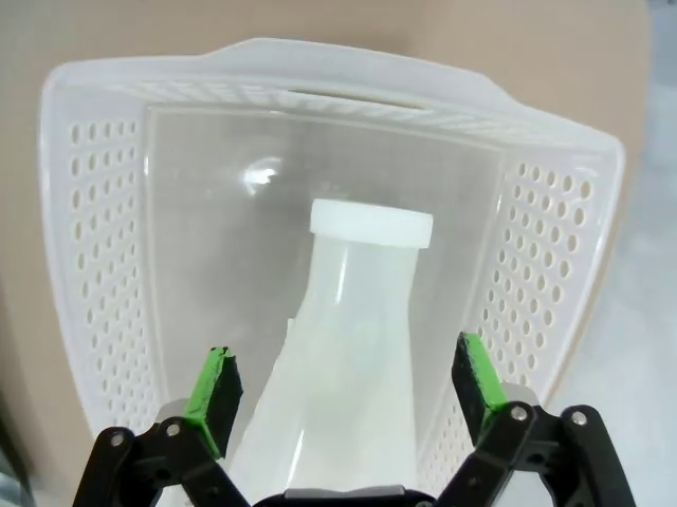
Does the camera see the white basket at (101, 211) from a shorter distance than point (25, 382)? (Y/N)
Y
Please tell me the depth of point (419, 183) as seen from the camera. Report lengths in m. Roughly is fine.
0.19
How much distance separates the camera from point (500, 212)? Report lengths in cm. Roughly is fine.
20
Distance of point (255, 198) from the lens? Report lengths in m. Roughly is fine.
0.19
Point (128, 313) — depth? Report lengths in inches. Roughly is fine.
7
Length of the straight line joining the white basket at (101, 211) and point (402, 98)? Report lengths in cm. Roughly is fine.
12
